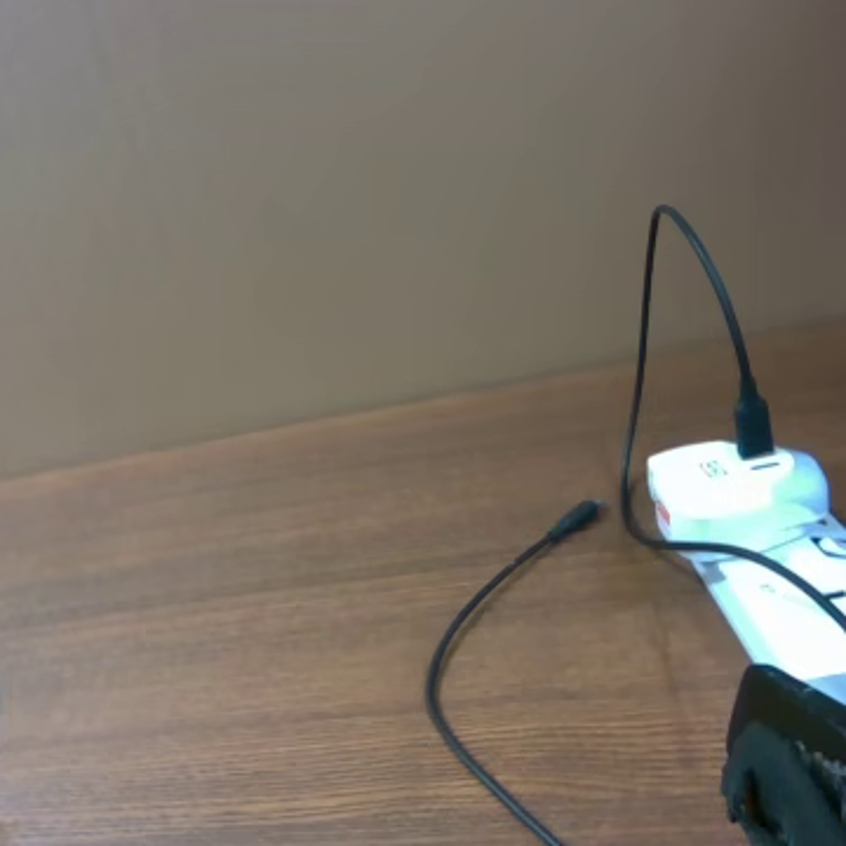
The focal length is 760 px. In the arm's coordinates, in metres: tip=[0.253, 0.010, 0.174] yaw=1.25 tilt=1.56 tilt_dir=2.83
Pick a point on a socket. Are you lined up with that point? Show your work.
Socket: at (767, 616)
Spot straight below the gripper: below the picture
Offset right in the picture ≈ 0.126 m
Offset up in the picture ≈ 0.173 m
Picture right, in the arm's axes = (cos(yaw), sin(yaw)) = (cos(1.25), sin(1.25)) = (0.315, 0.949)
Picture up, in the arm's axes = (-sin(yaw), cos(yaw)) = (-0.949, 0.315)
Move = offset right × picture right + offset up × picture up = 0.126 × (0.315, 0.949) + 0.173 × (-0.949, 0.315) = (-0.124, 0.174) m
New position = tip + move = (0.253, 0.010) + (-0.124, 0.174) = (0.129, 0.184) m
Length of the move = √((-0.124)² + 0.174²) = 0.214 m
Lined up (within 0.02 m)? 0.214 ≥ 0.02, so no
